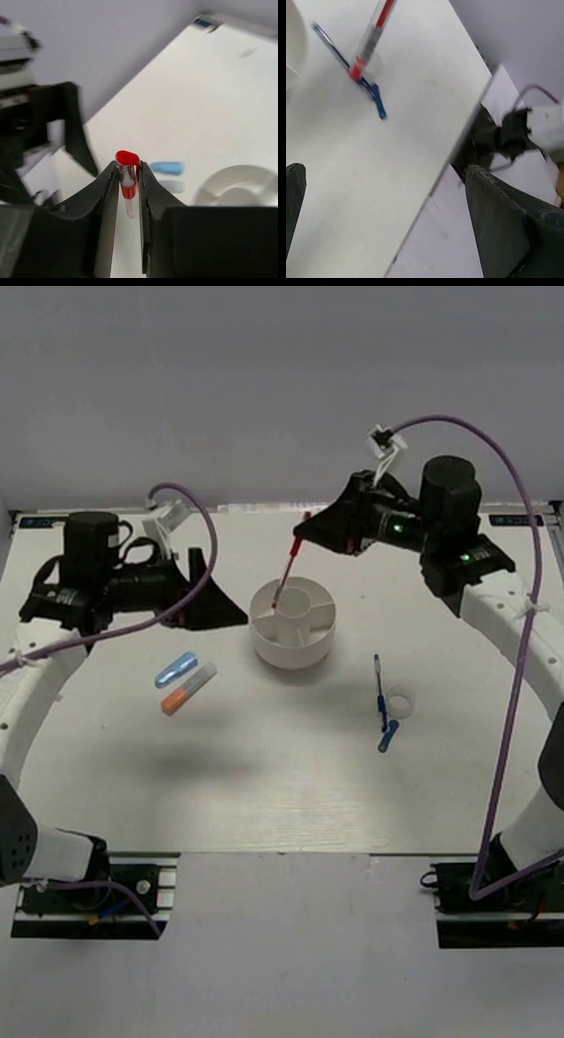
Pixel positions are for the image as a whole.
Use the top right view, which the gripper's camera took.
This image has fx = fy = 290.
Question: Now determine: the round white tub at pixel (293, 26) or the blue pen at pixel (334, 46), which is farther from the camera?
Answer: blue pen

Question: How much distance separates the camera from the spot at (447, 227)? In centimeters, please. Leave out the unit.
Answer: 57.1

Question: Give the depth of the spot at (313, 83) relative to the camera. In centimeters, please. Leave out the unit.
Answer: 40.6

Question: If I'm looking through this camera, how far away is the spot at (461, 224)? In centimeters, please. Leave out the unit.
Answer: 60.5

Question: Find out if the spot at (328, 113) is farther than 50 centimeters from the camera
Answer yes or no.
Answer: no

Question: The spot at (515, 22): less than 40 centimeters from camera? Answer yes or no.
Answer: no

